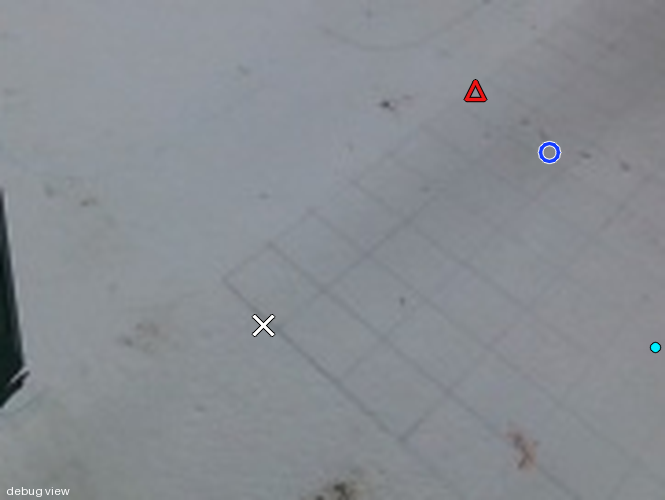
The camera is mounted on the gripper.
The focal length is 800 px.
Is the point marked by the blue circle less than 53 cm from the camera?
yes

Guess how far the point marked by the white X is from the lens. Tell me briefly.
Looks like 23.5 cm.

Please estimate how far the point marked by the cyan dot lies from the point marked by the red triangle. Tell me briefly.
Estimated: 12.0 cm.

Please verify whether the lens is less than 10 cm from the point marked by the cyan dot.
no

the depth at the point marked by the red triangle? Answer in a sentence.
I'd estimate 30.9 cm.

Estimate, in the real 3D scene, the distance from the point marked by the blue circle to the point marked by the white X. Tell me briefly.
12.7 cm

